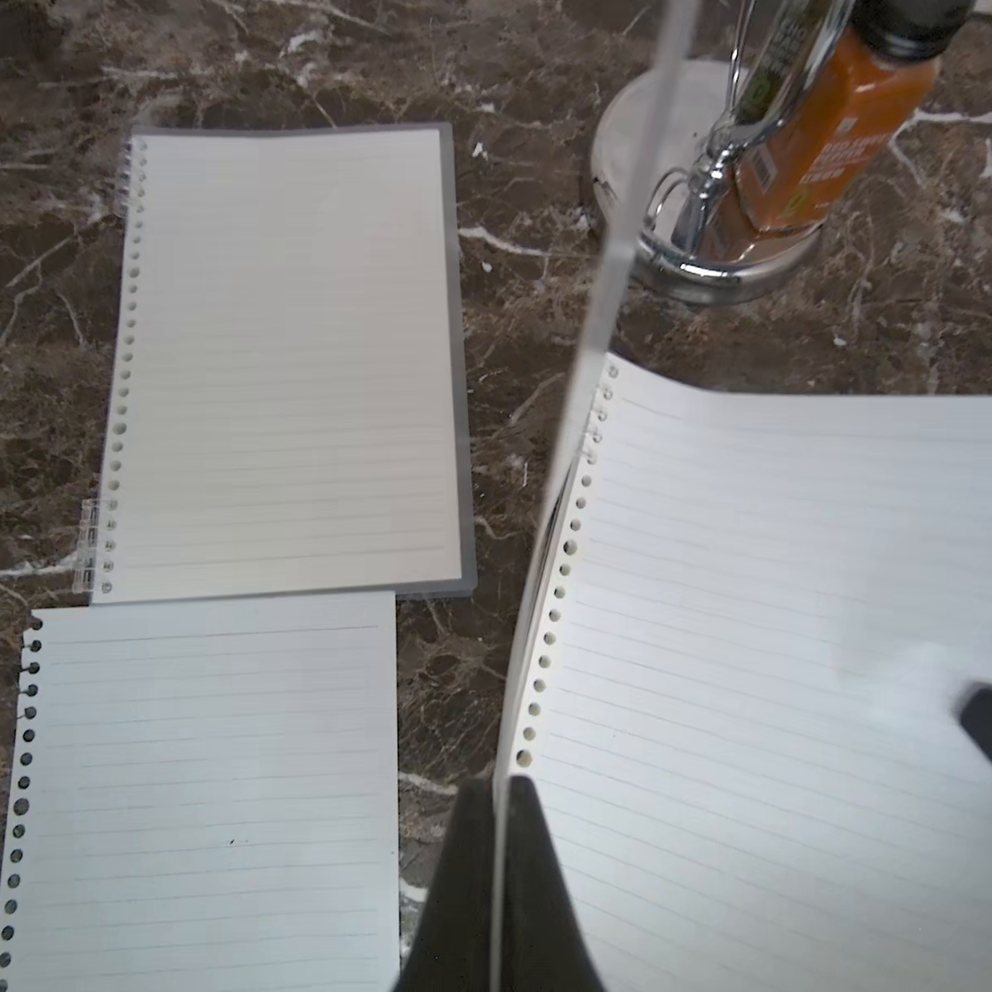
The notebook at pixel (284, 473) is approximately 18.5 cm in width.
The notebook at pixel (284, 473) appears at a camera distance of 28.3 cm.
At its longest, the notebook at pixel (284, 473) measures roughly 25.9 cm.
From the lined page at pixel (202, 852) to the notebook at pixel (284, 473) it is 16.6 cm.
